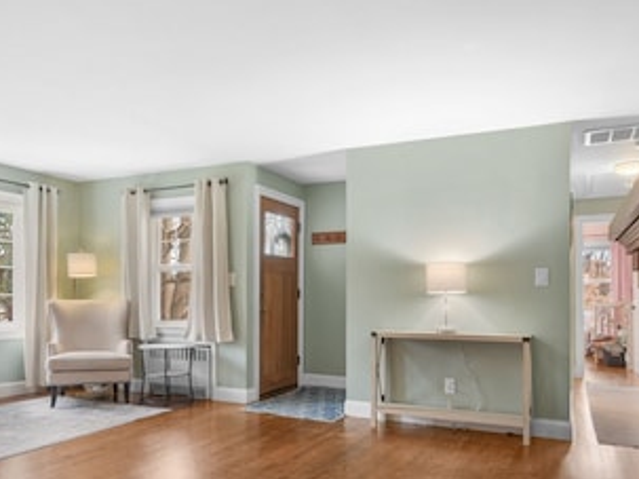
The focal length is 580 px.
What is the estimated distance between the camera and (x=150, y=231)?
599cm

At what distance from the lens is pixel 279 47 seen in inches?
121

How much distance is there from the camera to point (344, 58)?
10.6ft

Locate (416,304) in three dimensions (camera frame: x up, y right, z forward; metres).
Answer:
(-0.54, 0.76, 4.71)

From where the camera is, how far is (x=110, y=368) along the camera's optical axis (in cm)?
506

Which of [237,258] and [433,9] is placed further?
[237,258]

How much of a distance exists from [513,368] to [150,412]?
2.93 m

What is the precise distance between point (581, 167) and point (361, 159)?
222 cm

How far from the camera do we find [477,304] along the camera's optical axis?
4.50 m

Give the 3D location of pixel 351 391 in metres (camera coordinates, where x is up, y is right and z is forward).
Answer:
(-1.29, 0.25, 4.83)

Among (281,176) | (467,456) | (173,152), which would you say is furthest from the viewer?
(281,176)

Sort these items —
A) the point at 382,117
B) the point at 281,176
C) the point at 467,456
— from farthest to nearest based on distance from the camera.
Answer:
1. the point at 281,176
2. the point at 382,117
3. the point at 467,456

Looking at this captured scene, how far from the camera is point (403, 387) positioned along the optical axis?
462 centimetres

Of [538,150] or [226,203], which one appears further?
[226,203]

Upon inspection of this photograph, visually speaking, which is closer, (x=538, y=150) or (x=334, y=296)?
(x=538, y=150)

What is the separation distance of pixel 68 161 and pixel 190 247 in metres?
1.40

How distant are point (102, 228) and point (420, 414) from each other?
13.0 feet

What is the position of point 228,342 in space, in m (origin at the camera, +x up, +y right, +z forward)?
(-1.01, -0.89, 5.51)

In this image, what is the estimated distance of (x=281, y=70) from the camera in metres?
3.37

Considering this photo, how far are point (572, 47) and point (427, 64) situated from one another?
2.31 ft

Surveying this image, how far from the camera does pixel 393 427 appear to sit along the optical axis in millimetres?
4354

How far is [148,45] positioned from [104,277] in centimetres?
376

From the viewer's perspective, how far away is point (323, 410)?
4.96 m
